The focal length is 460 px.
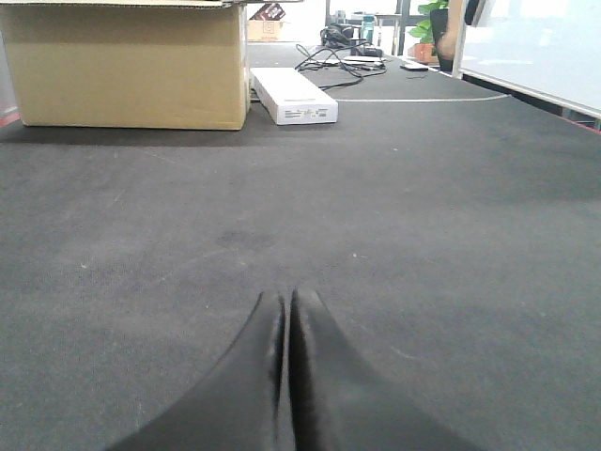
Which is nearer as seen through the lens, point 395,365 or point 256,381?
point 256,381

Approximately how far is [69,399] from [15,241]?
0.897 ft

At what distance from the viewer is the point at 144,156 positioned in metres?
0.821

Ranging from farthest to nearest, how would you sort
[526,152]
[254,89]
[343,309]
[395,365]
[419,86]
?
[419,86] → [254,89] → [526,152] → [343,309] → [395,365]

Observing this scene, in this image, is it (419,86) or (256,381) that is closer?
(256,381)

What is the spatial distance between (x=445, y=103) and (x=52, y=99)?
0.968 m

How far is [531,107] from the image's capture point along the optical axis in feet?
4.006

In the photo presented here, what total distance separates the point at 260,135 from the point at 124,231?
46.9 centimetres

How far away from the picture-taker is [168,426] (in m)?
0.063

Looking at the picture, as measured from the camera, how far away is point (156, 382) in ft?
1.095

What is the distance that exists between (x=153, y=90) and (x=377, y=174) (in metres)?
0.500

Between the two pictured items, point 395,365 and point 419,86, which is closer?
point 395,365

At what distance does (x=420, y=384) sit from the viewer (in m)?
0.335

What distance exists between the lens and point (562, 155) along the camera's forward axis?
85.2 centimetres

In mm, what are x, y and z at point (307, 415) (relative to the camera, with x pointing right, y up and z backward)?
(3, -39, -87)

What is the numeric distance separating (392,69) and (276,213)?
1.474 meters

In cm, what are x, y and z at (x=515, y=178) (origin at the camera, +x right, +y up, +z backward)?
(35.4, 4.3, -74.2)

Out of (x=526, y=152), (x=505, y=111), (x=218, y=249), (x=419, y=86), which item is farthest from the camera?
(x=419, y=86)

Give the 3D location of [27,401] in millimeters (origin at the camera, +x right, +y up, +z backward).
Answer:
(-179, -133, -317)

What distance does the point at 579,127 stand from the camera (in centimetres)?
103.7

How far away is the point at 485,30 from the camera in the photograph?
5.157 feet

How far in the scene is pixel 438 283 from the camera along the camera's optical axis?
0.456 meters

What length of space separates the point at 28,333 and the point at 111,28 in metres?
0.679
